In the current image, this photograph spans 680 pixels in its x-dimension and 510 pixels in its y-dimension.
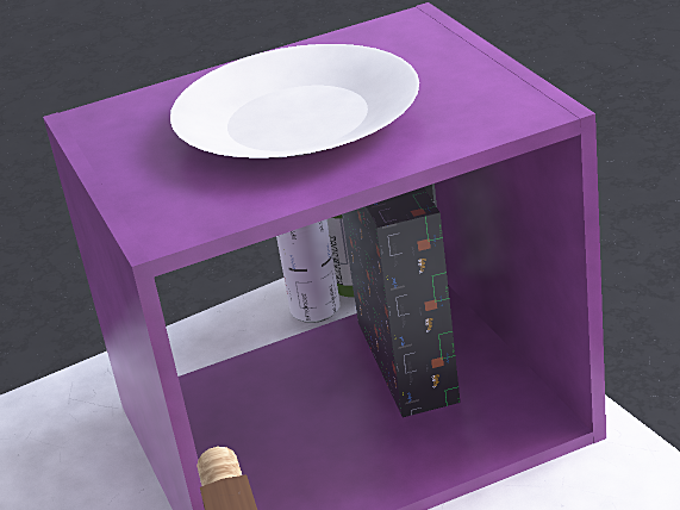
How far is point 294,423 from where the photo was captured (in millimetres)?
1265

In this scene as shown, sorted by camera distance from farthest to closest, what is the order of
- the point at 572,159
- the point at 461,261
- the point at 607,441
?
the point at 461,261 → the point at 607,441 → the point at 572,159

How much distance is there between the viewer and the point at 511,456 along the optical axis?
1.19m

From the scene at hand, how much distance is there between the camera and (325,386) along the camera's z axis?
130.6 centimetres

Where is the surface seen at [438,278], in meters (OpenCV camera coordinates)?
(0.085, 0.020, 1.184)

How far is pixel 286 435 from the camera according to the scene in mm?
1252

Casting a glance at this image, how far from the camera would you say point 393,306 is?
46.76 inches

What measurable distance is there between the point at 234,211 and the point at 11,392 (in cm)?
50.4

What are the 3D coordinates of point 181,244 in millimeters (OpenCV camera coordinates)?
(-112, -7, 960)

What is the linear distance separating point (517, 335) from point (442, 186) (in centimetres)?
16.8

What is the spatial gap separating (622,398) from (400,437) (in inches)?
58.82

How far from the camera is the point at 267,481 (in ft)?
3.94

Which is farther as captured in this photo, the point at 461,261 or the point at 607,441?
the point at 461,261

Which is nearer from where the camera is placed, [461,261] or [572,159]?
[572,159]

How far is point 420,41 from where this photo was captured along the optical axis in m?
1.20

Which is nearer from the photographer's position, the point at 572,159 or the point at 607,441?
the point at 572,159

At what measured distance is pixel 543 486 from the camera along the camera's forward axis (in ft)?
3.84

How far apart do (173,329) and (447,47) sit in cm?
45.6

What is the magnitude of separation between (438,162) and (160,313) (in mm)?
233

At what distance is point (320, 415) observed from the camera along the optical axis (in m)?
1.27

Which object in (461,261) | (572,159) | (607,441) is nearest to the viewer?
(572,159)

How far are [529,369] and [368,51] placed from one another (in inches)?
13.69

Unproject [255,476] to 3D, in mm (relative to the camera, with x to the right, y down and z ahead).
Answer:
(-75, 196, 1210)
